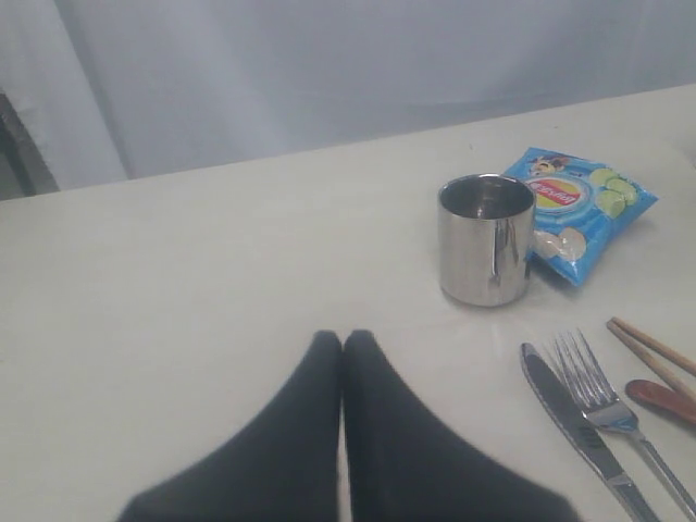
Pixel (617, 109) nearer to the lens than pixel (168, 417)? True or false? false
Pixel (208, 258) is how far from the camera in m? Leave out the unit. 0.484
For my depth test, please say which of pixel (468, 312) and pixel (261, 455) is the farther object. pixel (468, 312)
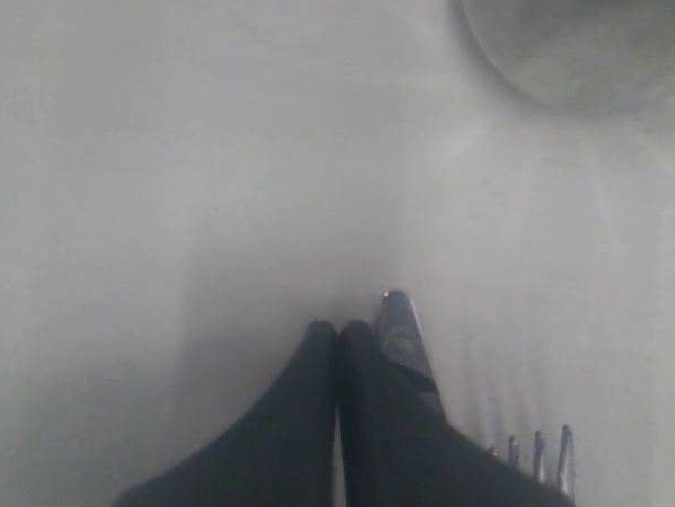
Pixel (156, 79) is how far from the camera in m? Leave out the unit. 0.124
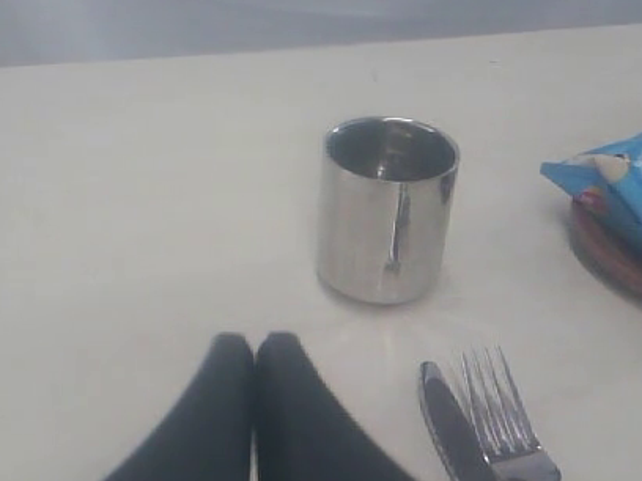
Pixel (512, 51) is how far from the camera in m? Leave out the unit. 0.700
